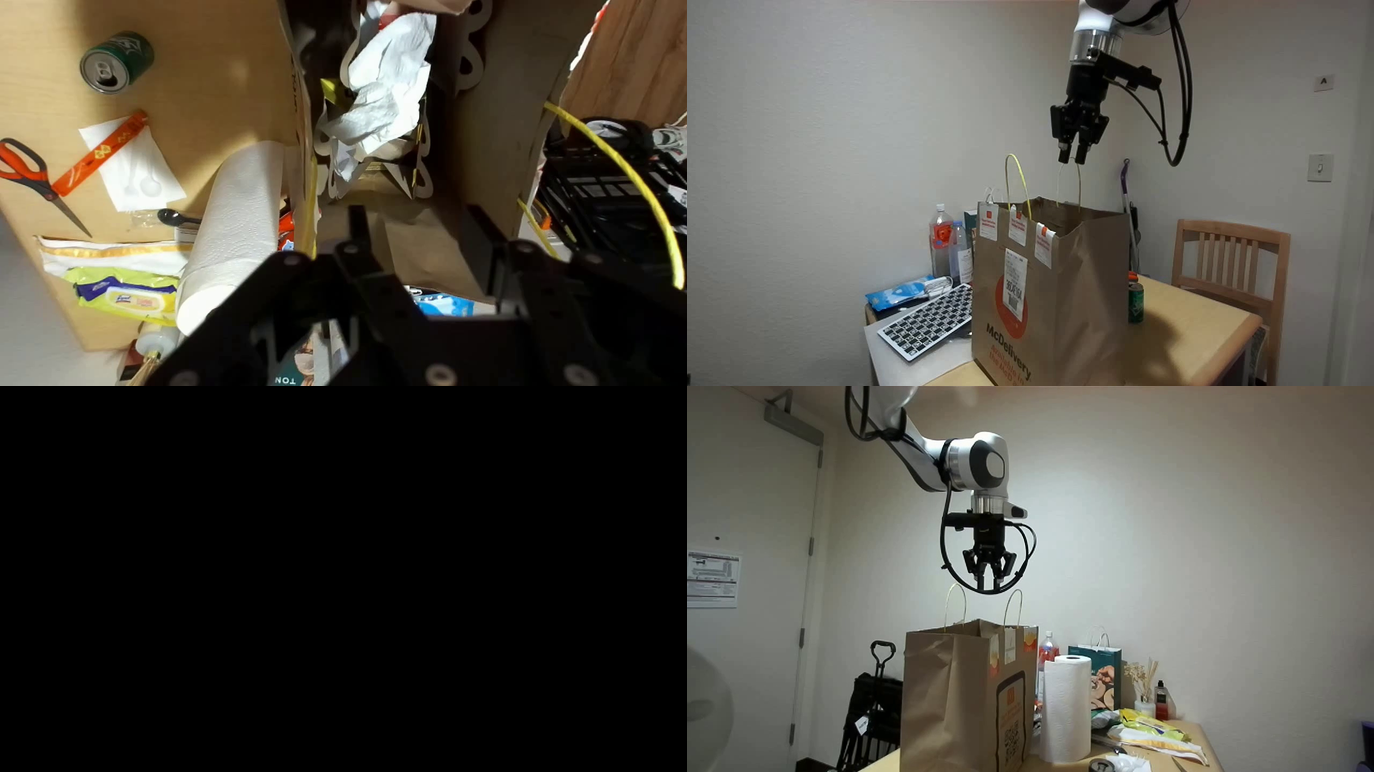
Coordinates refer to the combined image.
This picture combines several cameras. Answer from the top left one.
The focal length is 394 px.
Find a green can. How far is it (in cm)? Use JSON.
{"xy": [115, 63], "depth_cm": 46.7}
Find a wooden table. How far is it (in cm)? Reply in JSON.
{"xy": [214, 59], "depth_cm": 57.3}
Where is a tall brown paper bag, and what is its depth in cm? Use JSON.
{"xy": [496, 118], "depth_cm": 33.9}
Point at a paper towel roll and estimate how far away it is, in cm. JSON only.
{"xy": [238, 204], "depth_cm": 51.1}
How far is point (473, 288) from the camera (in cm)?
34.1
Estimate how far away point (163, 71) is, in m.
0.575
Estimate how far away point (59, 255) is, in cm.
69.8
